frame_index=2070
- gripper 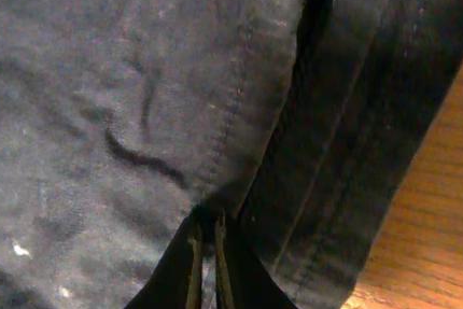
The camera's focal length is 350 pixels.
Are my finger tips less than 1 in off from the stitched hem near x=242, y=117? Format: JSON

{"answer": false}

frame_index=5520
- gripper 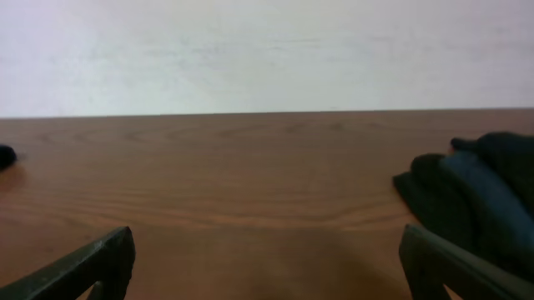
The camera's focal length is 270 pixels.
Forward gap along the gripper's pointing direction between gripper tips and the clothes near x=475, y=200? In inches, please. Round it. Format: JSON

{"answer_in": 8}

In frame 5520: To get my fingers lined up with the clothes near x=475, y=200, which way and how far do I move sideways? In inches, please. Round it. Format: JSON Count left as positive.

{"left_in": -10}

